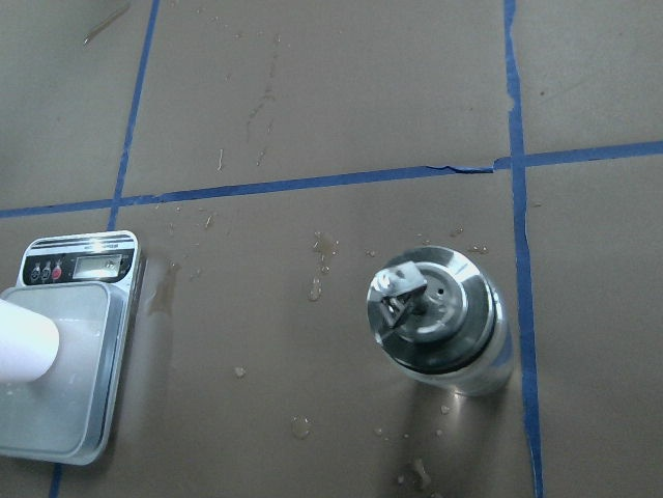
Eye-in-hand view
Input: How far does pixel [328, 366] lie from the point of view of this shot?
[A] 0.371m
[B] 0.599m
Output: [A]
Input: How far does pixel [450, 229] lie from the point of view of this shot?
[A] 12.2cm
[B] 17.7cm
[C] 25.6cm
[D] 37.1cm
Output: [D]
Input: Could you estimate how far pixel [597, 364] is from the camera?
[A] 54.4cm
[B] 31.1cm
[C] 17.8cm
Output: [B]
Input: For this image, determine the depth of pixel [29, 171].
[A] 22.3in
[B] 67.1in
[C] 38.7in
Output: [A]
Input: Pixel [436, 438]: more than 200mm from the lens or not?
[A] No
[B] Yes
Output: [B]
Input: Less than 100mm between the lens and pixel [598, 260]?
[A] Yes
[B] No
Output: [B]
